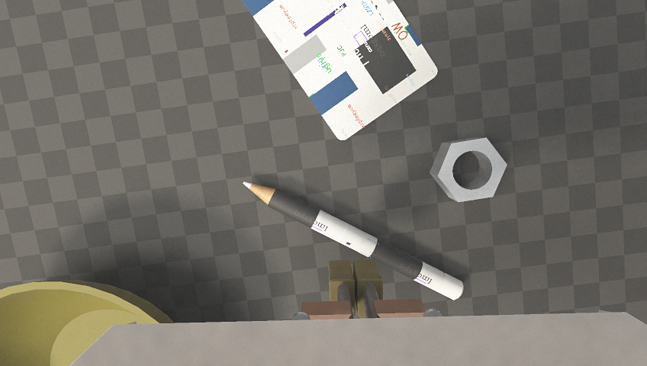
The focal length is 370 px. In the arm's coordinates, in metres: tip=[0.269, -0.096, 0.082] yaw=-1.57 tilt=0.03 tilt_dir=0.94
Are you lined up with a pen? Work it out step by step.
Pen: at (358, 240)
Where the gripper would land: (348, 252)
Gap right in the picture ~ 0.005 m
Gap up in the picture ~ 0.009 m
Picture right, in the arm's axes = (cos(yaw), sin(yaw)) = (cos(-1.57), sin(-1.57)) = (0.001, -1.000)
Picture up, in the arm's axes = (-sin(yaw), cos(yaw)) = (1.000, 0.001)
Move = gap right * picture right + gap up * picture up = 0.005 * (0.001, -1.000) + 0.009 * (1.000, 0.001) = (0.009, -0.005) m
Target = tip + move = (0.269, -0.096) + (0.009, -0.005) = (0.278, -0.101) m
Distance to move = sqrt(0.009**2 + (-0.005)**2) = 0.010 m
Lined up (within 0.02 m)? 0.010 < 0.02, so yes
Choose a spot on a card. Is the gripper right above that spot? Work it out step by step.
Card: at (346, 55)
Where the gripper would land: (348, 252)
Gap right in the picture ~ 0.001 m
Gap up in the picture ~ 0.091 m
Picture right, in the arm's axes = (cos(yaw), sin(yaw)) = (cos(-1.57), sin(-1.57)) = (0.001, -1.000)
Picture up, in the arm's axes = (-sin(yaw), cos(yaw)) = (1.000, 0.001)
Move = gap right * picture right + gap up * picture up = 0.001 * (0.001, -1.000) + 0.091 * (1.000, 0.001) = (0.091, -0.001) m
Target = tip + move = (0.269, -0.096) + (0.091, -0.001) = (0.360, -0.097) m
Distance to move = sqrt(0.091**2 + (-0.001)**2) = 0.091 m
Lined up (within 0.02 m)? 0.091 >= 0.02, so no
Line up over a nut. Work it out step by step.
Nut: at (484, 175)
Where the gripper would land: (348, 252)
Gap right in the picture ~ 0.061 m
Gap up in the picture ~ 0.037 m
Picture right, in the arm's axes = (cos(yaw), sin(yaw)) = (cos(-1.57), sin(-1.57)) = (0.001, -1.000)
Picture up, in the arm's axes = (-sin(yaw), cos(yaw)) = (1.000, 0.001)
Move = gap right * picture right + gap up * picture up = 0.061 * (0.001, -1.000) + 0.037 * (1.000, 0.001) = (0.037, -0.061) m
Target = tip + move = (0.269, -0.096) + (0.037, -0.061) = (0.306, -0.157) m
Distance to move = sqrt(0.037**2 + (-0.061)**2) = 0.071 m
Lined up before the move (within 0.02 m)? 0.071 >= 0.02, so no
